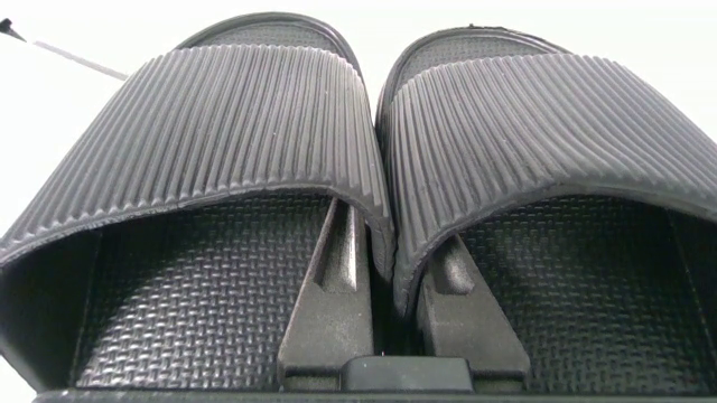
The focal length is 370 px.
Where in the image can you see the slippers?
[258, 123]

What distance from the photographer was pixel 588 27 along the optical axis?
346 mm

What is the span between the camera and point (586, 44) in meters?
0.337

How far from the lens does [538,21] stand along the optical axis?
354mm

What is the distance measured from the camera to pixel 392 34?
1.183 feet

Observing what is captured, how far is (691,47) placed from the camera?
0.325 m

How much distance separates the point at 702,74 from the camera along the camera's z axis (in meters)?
0.312
